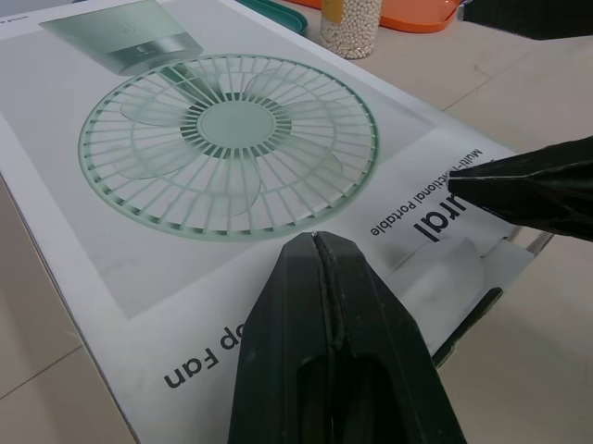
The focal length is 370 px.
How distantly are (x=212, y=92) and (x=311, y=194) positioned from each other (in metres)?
0.07

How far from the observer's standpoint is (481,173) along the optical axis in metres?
0.09

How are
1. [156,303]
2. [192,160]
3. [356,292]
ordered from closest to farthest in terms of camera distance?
[356,292]
[156,303]
[192,160]

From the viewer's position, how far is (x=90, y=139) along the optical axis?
0.13 meters

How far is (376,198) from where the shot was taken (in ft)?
0.39

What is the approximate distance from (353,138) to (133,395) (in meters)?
0.11

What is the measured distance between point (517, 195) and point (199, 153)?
99 mm

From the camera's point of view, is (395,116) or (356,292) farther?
(395,116)

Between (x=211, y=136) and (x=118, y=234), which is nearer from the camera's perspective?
(x=118, y=234)

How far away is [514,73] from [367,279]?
1.327 feet

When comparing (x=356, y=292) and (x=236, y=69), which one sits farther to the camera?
(x=236, y=69)

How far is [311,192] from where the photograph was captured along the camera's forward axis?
12.0 centimetres

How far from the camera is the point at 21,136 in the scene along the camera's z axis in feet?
0.43

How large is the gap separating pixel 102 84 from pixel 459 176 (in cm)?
14.6

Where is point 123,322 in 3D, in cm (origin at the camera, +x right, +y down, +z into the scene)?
(-4.1, 2.4, 8.7)

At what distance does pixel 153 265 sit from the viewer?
0.10 m

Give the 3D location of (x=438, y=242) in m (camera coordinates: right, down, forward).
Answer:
(0.043, 0.006, 0.109)

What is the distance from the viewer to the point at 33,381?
167 mm

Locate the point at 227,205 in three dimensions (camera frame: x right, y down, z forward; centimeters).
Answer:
(-2.1, -0.5, 11.4)

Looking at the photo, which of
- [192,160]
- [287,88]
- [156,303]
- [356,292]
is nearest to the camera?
[356,292]

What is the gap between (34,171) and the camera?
0.12 metres

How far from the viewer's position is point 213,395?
79 mm

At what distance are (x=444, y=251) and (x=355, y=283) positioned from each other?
0.148ft
